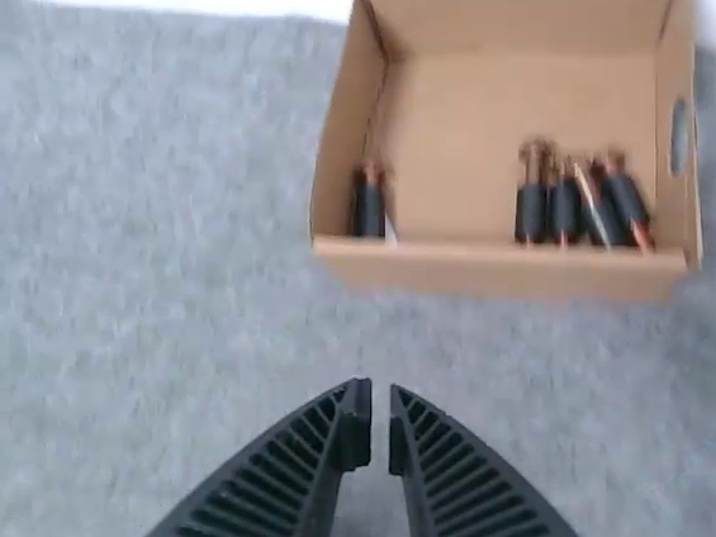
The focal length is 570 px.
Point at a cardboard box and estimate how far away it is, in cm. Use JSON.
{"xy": [446, 82], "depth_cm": 39.4}
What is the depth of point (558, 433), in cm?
31.3
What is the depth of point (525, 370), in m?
0.326
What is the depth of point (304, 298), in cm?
36.5
